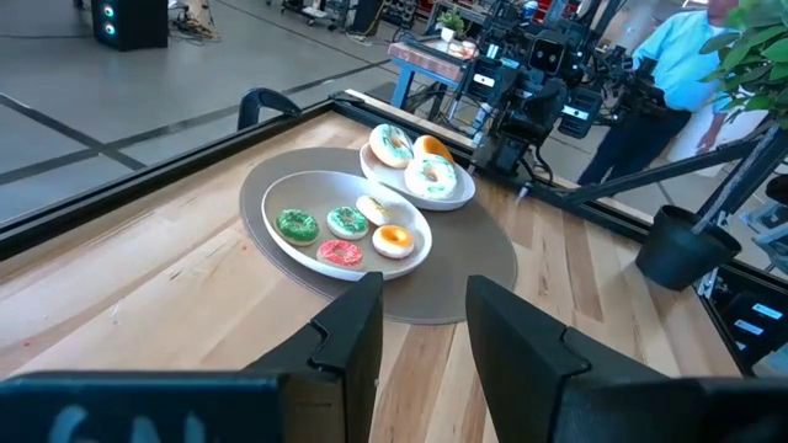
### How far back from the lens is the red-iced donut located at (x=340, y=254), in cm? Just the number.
42

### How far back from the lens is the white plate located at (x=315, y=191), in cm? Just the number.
52

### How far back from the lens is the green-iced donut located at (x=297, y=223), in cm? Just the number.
43

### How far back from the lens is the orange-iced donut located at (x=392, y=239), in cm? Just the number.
47

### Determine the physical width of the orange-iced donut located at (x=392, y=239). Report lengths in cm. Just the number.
5

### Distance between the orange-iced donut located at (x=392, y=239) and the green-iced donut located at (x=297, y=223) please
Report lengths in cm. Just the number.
11

